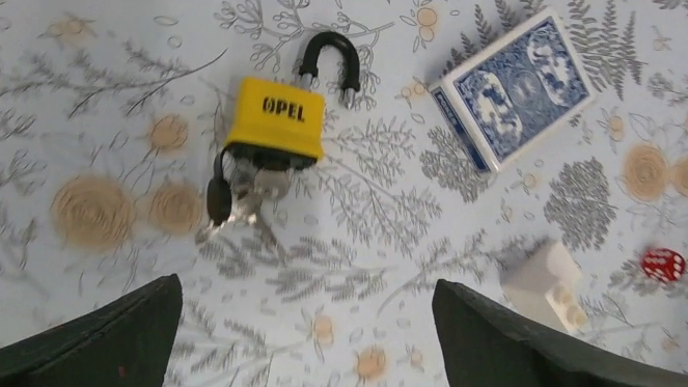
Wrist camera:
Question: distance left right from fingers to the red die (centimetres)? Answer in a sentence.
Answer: Measured sideways from the fingers, the position of the red die is 24.2 cm right.

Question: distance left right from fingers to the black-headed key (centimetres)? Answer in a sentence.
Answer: Measured sideways from the fingers, the position of the black-headed key is 4.3 cm left.

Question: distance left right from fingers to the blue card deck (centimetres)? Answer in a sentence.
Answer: Measured sideways from the fingers, the position of the blue card deck is 12.1 cm right.

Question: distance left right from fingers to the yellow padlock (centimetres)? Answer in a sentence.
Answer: Measured sideways from the fingers, the position of the yellow padlock is 1.6 cm left.

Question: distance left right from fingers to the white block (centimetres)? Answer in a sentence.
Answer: Measured sideways from the fingers, the position of the white block is 13.9 cm right.

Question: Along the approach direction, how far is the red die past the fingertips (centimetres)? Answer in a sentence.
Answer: The fingertips would draw even with the red die after a forward move of 9.8 cm.

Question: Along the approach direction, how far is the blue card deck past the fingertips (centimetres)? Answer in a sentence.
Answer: Measured along the approach axis, the fingertips are short of the blue card deck by 15.4 cm.

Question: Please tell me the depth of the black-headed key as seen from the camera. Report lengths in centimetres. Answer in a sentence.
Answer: From the viewpoint of this photo, the black-headed key is 21.4 cm away.

